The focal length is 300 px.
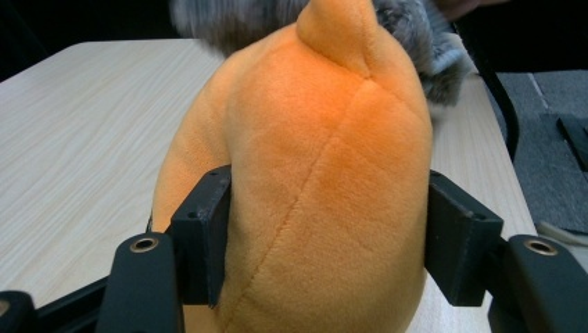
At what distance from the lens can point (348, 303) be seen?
6.5cm

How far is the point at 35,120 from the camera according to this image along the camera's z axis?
1.065 feet

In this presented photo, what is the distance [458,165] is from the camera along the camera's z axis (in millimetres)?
203

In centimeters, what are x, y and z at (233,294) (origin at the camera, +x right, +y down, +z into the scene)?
(-1.4, 3.0, 7.1)

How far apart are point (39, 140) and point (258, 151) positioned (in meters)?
0.33

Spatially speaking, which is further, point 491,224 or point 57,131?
point 57,131

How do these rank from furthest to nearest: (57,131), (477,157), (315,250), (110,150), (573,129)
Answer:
(573,129) > (57,131) > (110,150) > (477,157) > (315,250)

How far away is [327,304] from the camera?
0.212ft

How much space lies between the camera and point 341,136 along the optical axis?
68 millimetres

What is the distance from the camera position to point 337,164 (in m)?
0.07

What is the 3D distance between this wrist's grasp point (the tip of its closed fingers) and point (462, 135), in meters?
0.17

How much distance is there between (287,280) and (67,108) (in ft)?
1.25

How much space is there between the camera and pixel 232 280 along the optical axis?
0.07 meters

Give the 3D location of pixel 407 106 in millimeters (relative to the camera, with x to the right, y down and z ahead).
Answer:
(27, -15, 73)

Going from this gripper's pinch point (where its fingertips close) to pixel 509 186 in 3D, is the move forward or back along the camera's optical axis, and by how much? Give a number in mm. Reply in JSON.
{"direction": "forward", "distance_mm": 73}

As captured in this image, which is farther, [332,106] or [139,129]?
[139,129]

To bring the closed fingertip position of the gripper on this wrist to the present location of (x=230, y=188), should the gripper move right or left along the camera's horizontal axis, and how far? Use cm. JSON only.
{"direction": "left", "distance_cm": 2.7}

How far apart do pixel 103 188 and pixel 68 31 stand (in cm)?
131.6

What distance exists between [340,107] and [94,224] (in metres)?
0.21

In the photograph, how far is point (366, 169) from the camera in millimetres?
68

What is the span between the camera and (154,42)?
458 millimetres

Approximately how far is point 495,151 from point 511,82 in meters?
1.51

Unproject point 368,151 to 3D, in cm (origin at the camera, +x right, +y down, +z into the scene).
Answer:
(1.7, -0.3, 6.8)

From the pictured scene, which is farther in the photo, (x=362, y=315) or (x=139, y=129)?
(x=139, y=129)

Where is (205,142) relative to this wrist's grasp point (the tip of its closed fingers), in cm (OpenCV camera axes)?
(-3.7, -1.5, -2.0)

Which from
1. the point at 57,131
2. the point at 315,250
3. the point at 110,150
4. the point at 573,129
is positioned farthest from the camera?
the point at 573,129

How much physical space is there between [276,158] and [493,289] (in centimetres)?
5.7
